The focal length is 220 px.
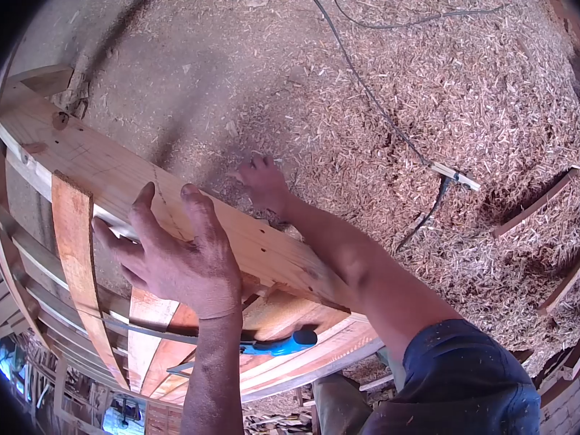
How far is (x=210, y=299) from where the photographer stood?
0.614 ft

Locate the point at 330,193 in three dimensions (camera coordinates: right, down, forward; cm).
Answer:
(11.4, -6.8, 62.5)

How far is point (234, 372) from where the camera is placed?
7.55 inches

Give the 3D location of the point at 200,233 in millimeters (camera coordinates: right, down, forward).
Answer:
(-80, 14, 187)

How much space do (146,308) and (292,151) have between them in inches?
19.70

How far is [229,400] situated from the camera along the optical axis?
170 millimetres

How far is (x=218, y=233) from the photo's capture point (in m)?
0.190

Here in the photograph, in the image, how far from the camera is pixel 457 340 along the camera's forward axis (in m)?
0.133

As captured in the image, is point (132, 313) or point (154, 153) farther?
point (154, 153)

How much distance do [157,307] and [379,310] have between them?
0.983 feet

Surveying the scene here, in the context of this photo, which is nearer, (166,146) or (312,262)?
(312,262)

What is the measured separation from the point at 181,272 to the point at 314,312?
202mm

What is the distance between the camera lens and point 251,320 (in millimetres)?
300

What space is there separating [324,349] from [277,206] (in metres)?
0.387

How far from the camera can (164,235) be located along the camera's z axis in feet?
0.580

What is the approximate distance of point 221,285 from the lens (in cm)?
18.8

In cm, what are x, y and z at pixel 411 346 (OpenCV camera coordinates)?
(12.2, 13.2, 17.3)

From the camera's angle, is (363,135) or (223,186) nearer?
(363,135)

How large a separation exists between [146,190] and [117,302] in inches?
14.74

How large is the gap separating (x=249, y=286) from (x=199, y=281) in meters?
0.080

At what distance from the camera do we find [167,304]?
0.850ft
